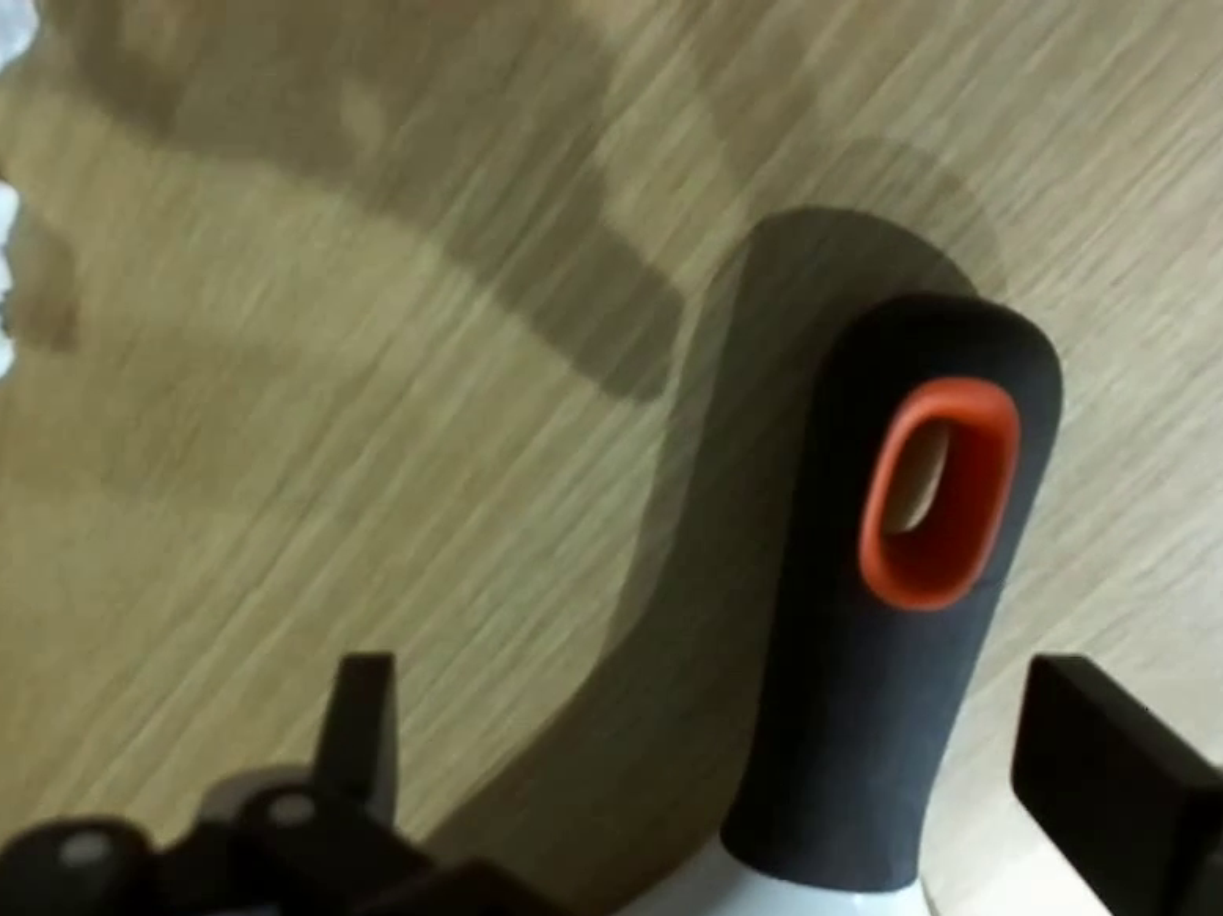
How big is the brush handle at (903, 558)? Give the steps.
Physical size ≈ 10.6 cm
Edges: (835, 888), (958, 299)
Size in pixels = √((958 − 835)² + (888 − 299)²) = 602 px
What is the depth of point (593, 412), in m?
0.208
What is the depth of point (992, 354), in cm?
17.0
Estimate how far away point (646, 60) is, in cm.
18.2
